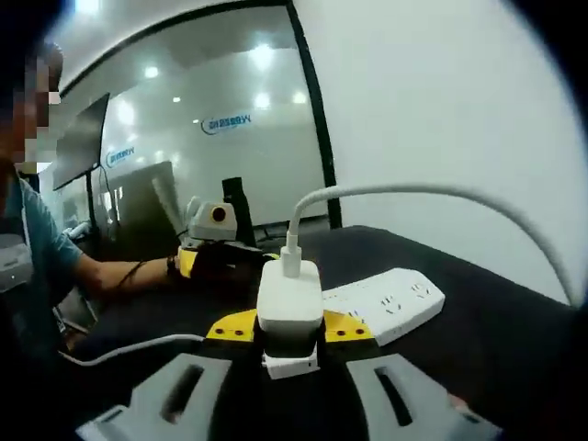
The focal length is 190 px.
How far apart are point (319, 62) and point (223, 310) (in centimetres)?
102.2

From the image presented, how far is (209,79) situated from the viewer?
2.442 ft

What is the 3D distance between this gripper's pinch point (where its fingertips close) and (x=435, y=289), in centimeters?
16.6

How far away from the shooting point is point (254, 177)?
2.884 feet

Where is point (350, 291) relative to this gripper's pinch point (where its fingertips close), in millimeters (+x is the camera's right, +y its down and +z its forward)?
(58, 34, 89)

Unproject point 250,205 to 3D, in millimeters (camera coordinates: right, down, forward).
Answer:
(-201, -62, 901)

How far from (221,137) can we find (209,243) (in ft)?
2.323

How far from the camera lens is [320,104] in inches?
32.70

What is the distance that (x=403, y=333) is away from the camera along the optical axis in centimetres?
15.1

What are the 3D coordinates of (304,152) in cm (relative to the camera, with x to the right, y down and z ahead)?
(5.6, -31.5, 89.7)

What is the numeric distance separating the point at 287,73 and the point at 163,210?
94.8 centimetres

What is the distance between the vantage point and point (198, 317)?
0.770ft

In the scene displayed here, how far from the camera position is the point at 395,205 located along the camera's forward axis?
49.3 cm

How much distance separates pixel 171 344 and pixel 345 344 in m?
0.226

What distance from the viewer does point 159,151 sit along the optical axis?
2.522ft

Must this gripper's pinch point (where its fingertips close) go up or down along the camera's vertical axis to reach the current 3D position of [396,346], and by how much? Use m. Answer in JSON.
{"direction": "down", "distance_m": 0.074}

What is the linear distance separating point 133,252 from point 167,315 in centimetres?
91.1

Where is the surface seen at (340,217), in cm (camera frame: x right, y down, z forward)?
(23.0, -0.5, 92.4)

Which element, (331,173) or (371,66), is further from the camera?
(331,173)

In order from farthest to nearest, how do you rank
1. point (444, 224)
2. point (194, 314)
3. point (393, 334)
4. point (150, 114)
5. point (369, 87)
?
point (150, 114) > point (369, 87) > point (444, 224) > point (194, 314) > point (393, 334)

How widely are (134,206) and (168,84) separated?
0.686 metres

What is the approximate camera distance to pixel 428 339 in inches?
5.28

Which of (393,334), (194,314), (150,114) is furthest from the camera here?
(150,114)

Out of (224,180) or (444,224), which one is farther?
(224,180)

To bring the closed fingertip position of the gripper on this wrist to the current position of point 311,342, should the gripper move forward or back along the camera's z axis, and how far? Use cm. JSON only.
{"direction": "back", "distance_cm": 3.9}

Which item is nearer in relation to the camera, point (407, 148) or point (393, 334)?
point (393, 334)

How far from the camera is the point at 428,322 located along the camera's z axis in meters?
0.159
